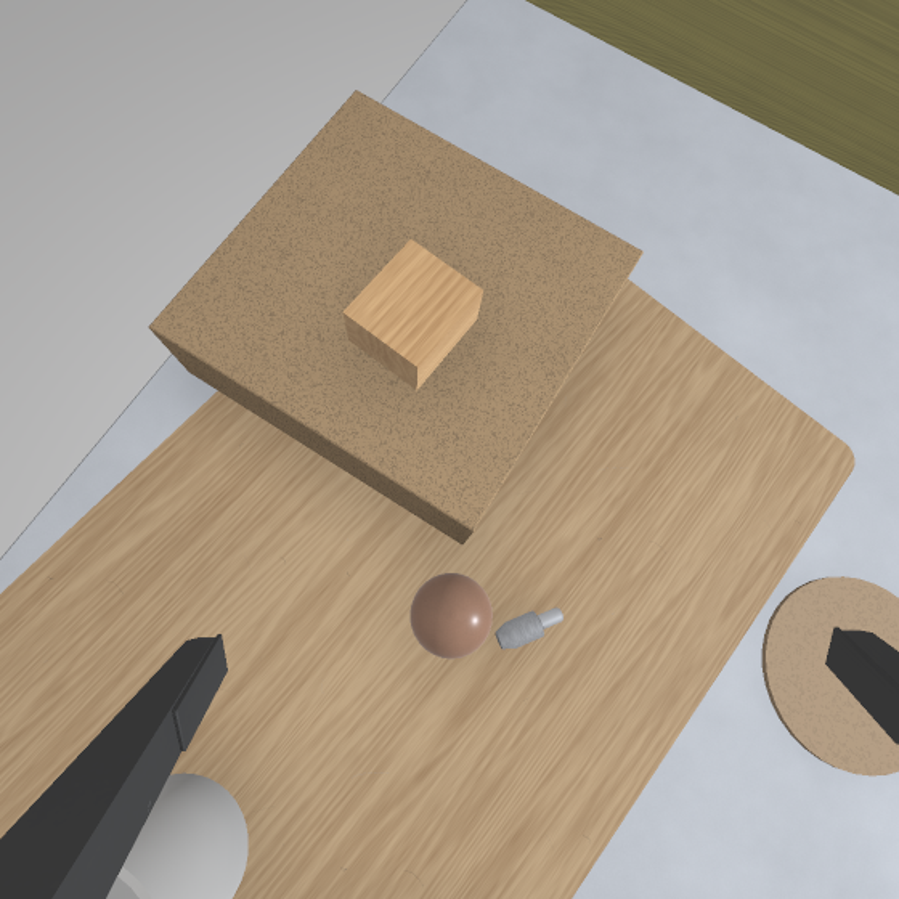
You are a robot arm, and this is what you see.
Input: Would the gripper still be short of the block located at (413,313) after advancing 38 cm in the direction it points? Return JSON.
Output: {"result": false}
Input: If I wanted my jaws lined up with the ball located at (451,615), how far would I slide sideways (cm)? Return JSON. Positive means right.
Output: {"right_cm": -1.1}
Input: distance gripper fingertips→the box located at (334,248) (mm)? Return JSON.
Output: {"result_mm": 276}
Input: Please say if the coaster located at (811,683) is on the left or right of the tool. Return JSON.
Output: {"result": "right"}
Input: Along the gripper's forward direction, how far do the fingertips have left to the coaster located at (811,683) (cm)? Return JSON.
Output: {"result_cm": 19.2}
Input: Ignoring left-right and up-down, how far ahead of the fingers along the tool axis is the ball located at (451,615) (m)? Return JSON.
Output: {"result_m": 0.168}
